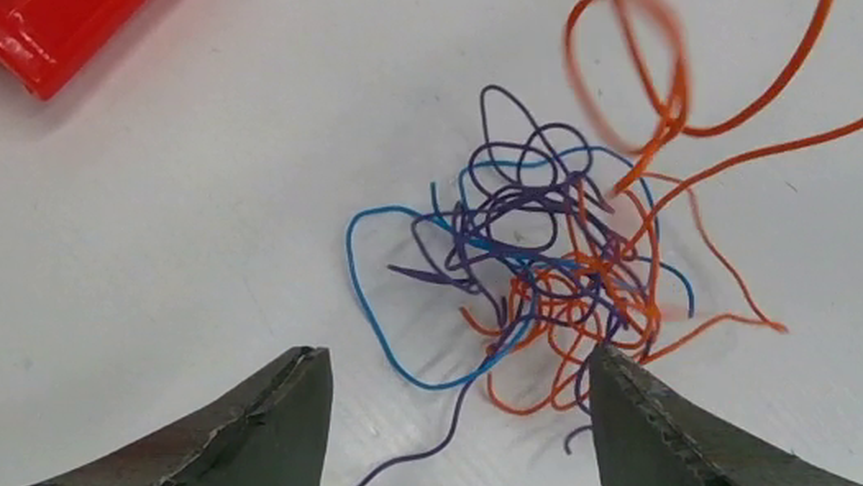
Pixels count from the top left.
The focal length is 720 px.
Depth-wise, along the approach, the red plastic bin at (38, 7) lies in front of the fingers by 14 centimetres.
Taken left-right from the claw, the red plastic bin is located 14 centimetres to the left.
